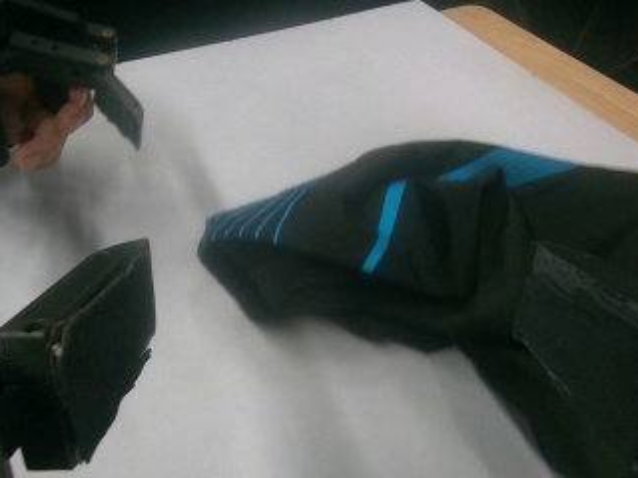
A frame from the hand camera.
Query: In this photo, does the surface at 347,34 lie less than 30 inches from the point the shot was taken from? Return a boolean.
Result: True
Query: Which one is closer to the lens, the surface at 349,150 or the surface at 308,315, in this image? Answer in a sentence.
Result: That would be the surface at 308,315.
Query: How far does the camera sit from the surface at 212,375? Tell me briefly.
Result: Depth: 9.2 inches.
Query: Assess if the surface at 114,108 is at a larger distance from the camera than the surface at 36,339. Return a boolean.
Result: True
Query: From the camera, how far is the surface at 242,359? Tell me briefly.
Result: 9.4 inches, roughly.
Query: Calculate the distance from the surface at 308,315 to the surface at 242,359. Tell me briefly.
Result: Best guess: 1.8 inches.
